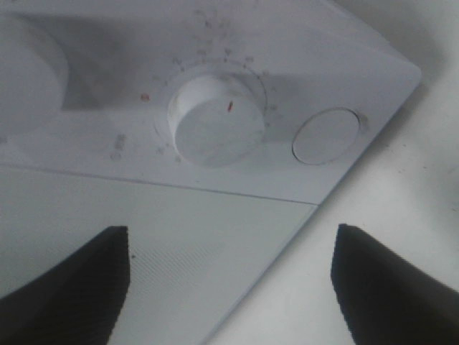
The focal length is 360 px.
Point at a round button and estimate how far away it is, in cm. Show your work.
Pixel: (327, 135)
Opposite edges: (300, 161), (351, 110)
Size in the image = √((351 − 300)² + (161 − 110)²) = 72 px
Actual size ≈ 3.5 cm
Distance from the camera = focal length × actual size ÷ size in the image = 360 × 3.5 ÷ 72 = 17.5 cm
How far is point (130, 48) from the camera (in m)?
0.126
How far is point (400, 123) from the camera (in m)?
0.196
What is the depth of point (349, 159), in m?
0.194
